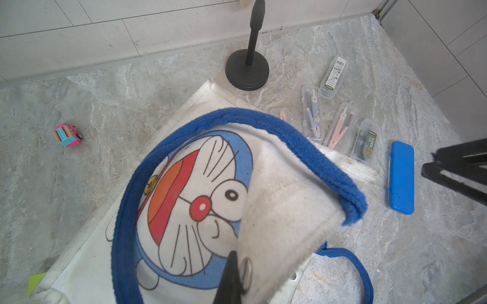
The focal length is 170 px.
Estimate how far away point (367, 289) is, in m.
0.315
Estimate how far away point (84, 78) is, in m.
0.396
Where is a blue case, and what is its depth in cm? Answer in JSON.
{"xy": [401, 160], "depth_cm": 39.2}
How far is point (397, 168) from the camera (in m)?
0.386
